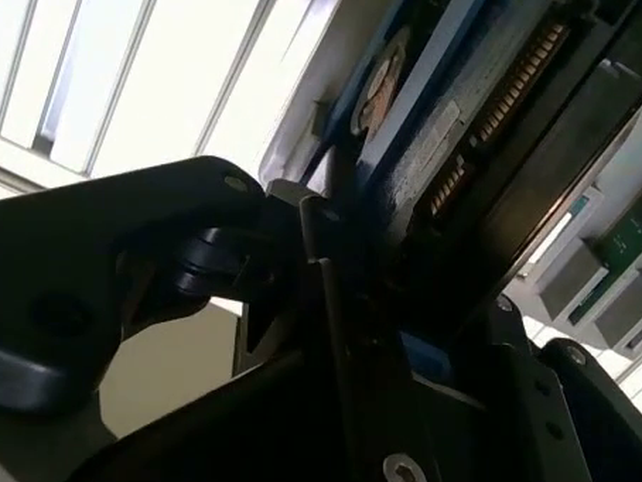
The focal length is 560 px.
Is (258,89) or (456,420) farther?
(258,89)

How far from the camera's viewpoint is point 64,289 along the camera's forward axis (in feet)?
0.245

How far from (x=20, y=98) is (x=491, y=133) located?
21.6 cm

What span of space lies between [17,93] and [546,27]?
225 millimetres

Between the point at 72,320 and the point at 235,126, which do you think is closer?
the point at 72,320

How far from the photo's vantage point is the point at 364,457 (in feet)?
0.216

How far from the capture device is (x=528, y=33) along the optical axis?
0.097 metres

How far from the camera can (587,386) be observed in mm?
107

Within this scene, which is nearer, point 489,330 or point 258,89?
point 489,330

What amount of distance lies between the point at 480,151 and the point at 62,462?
0.270ft

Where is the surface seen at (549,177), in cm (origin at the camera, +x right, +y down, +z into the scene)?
(4.1, -1.1, 9.7)

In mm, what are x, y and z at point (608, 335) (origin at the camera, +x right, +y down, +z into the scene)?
(138, 46, 260)

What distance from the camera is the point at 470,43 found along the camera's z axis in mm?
119

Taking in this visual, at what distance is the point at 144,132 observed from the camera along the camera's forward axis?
0.247 metres

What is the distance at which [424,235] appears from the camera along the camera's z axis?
0.367 ft

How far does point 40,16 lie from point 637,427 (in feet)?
0.798

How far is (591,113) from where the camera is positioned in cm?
9.1

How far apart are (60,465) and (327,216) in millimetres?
73

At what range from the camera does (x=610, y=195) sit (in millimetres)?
238

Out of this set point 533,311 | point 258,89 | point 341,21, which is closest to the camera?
point 341,21

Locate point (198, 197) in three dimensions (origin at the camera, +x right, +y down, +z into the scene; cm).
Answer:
(-2.1, -0.8, 9.9)

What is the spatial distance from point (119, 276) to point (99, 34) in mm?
176

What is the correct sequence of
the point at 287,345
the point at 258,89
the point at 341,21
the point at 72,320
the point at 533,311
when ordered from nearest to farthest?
1. the point at 72,320
2. the point at 287,345
3. the point at 341,21
4. the point at 258,89
5. the point at 533,311
